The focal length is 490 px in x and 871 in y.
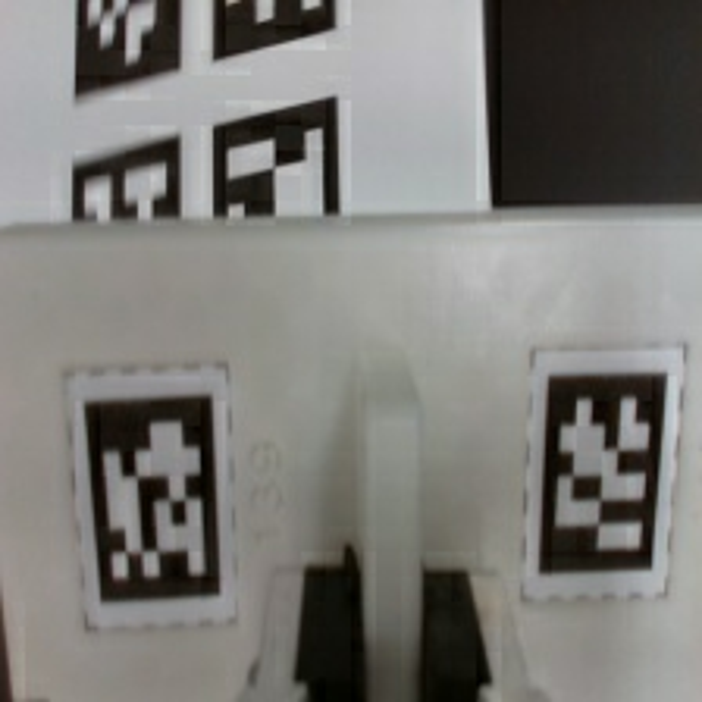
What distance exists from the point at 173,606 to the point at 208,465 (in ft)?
0.07

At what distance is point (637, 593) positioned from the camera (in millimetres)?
114

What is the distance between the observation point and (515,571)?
0.11 metres

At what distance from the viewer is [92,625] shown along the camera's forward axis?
0.11 meters

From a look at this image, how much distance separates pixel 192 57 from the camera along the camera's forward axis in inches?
7.47

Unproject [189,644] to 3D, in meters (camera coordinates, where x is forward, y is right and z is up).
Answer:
(0.114, -0.038, -0.039)

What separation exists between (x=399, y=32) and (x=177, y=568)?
0.12m

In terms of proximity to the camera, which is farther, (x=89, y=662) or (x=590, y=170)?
(x=590, y=170)

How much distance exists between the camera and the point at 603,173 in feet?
0.53

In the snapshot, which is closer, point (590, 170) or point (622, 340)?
point (622, 340)

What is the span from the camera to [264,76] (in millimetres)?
183

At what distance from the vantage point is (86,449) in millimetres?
108

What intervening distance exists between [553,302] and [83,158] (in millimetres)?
178

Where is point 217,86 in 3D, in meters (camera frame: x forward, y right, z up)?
(0.187, -0.052, 0.055)

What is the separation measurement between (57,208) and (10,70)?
0.141 ft

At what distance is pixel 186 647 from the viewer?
115 mm

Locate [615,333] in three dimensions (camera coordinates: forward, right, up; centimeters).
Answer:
(10.6, 5.5, 0.1)

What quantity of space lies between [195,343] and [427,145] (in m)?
0.10

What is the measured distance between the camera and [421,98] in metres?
0.17

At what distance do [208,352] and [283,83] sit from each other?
0.09 metres

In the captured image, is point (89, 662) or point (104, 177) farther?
point (104, 177)
